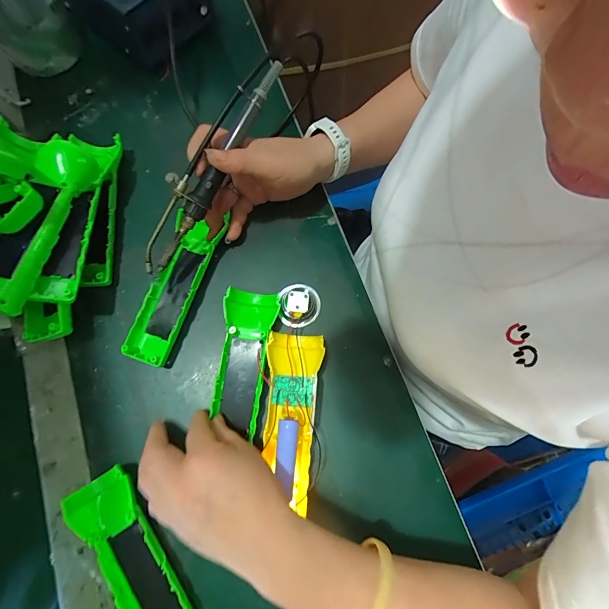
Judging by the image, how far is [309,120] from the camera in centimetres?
42.2

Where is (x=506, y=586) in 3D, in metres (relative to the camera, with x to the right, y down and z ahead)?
(0.134, 0.187, 0.229)

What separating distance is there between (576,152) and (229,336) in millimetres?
283

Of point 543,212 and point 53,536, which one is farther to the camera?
point 53,536

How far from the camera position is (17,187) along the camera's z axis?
27.0 cm

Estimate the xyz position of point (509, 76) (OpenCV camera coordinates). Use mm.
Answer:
(121, -135, 203)

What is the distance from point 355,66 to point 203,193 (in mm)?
581

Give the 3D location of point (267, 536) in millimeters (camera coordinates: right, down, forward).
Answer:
(-24, 151, 224)

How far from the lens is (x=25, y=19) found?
41.1cm

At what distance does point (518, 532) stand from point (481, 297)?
1.517 feet

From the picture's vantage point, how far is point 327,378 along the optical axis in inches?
13.09

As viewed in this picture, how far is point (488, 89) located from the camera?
214mm

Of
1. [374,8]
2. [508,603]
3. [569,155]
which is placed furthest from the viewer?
[374,8]

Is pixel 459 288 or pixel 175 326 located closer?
pixel 459 288

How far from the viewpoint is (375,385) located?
0.333 metres

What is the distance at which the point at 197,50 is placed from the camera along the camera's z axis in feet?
1.387

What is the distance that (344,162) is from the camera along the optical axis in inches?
13.64

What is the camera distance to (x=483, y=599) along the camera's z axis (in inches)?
8.69

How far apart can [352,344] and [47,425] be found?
0.956 feet

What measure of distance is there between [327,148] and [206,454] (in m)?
0.287

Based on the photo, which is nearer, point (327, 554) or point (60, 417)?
point (327, 554)

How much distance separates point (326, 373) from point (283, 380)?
0.048m

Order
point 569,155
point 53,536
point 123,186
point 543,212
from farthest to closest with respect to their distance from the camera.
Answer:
point 123,186, point 53,536, point 543,212, point 569,155
